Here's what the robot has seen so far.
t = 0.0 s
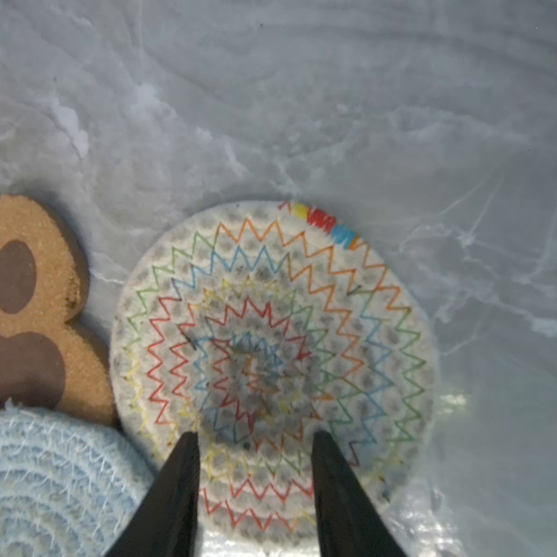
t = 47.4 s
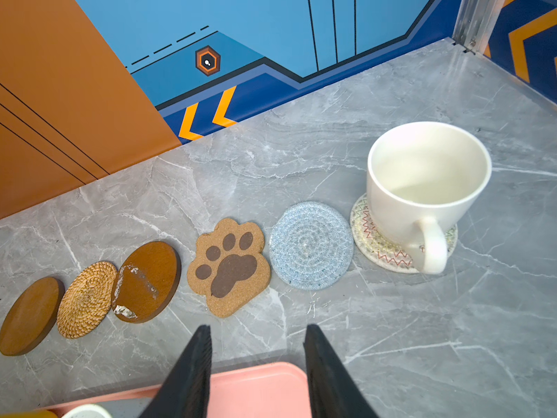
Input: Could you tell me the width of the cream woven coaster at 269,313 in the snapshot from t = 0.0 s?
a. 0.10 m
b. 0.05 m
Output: a.
